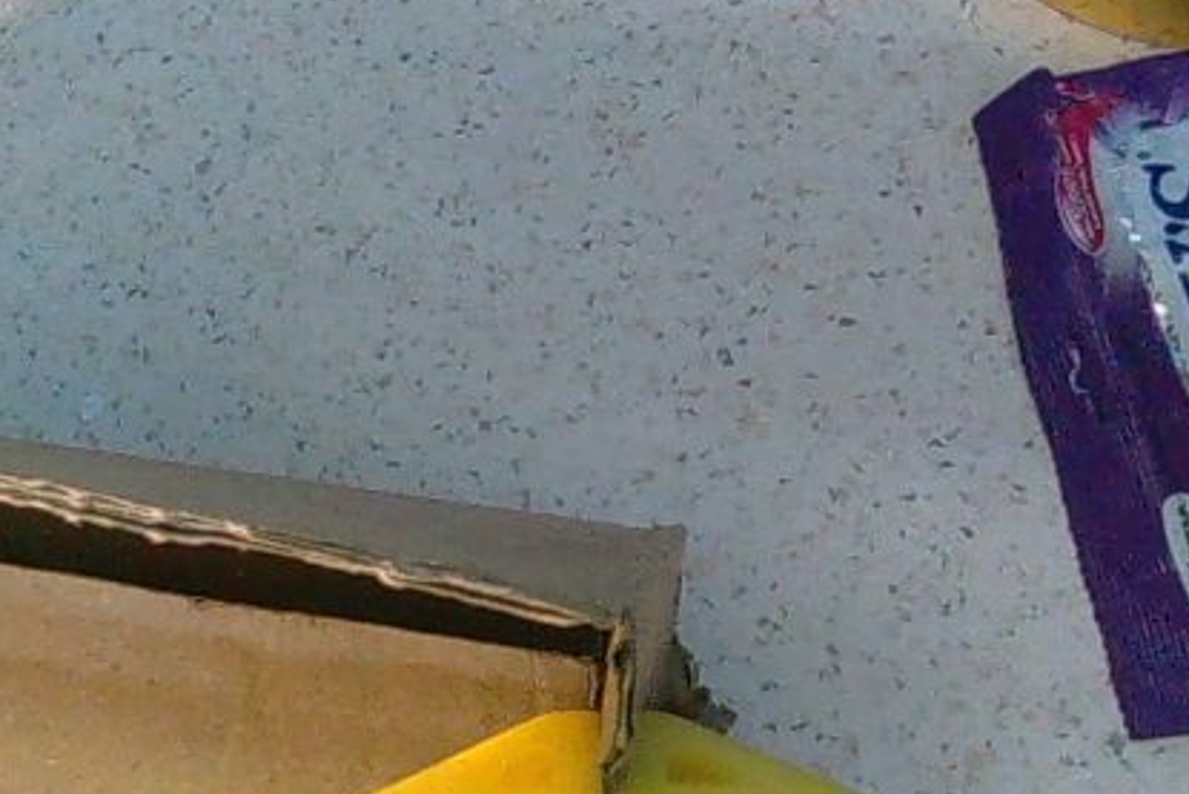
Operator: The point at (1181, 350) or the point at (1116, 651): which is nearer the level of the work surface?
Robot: It's the point at (1116, 651).
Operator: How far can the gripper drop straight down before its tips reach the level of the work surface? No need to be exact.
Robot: I'd estimate 15 cm.
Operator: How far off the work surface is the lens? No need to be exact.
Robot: It's 25 cm up.
